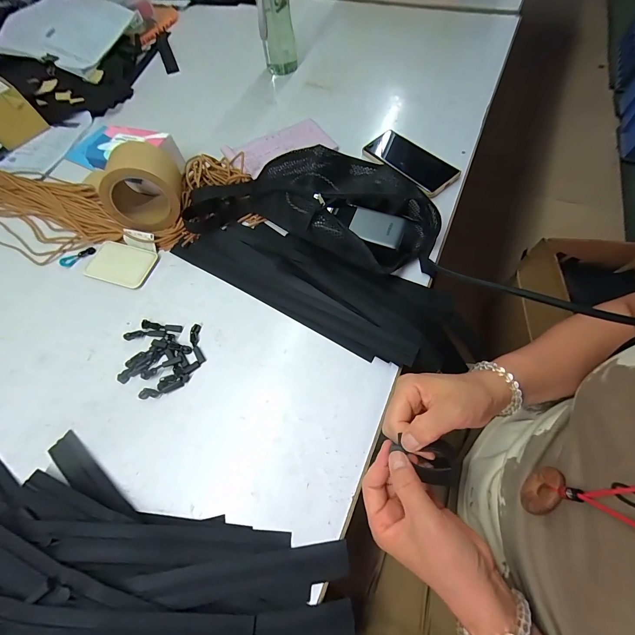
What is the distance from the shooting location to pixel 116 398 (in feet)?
1.269

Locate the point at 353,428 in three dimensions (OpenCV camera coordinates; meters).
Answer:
(0.042, 0.130, 0.358)

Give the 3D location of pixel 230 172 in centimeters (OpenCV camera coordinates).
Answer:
(-14.4, -23.9, 50.6)

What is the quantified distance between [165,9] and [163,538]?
3.941 feet

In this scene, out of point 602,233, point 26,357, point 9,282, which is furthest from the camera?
point 602,233

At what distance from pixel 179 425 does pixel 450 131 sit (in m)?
1.357

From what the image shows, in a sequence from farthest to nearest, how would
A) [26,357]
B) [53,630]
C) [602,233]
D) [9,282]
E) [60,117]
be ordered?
[602,233]
[60,117]
[9,282]
[26,357]
[53,630]

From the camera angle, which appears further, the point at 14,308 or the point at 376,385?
the point at 14,308

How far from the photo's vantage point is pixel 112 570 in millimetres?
287

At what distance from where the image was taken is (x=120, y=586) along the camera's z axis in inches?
11.04

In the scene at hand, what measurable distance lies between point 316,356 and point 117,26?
2.914 ft

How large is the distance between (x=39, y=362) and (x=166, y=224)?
262 mm

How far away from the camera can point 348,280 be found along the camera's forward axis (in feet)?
1.435

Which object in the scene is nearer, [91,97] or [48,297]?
[48,297]

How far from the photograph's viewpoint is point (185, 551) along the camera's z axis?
0.991 feet

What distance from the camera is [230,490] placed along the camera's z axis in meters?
0.336

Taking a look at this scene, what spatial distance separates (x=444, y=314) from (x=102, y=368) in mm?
466

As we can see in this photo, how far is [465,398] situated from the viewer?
0.269 meters

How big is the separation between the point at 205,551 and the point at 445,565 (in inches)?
8.88

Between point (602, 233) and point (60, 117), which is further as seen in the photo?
point (602, 233)

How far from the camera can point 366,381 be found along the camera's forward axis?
0.380 metres

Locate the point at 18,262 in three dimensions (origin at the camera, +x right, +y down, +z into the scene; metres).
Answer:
(-0.485, -0.089, 0.496)

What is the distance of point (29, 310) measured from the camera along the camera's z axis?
45.9cm
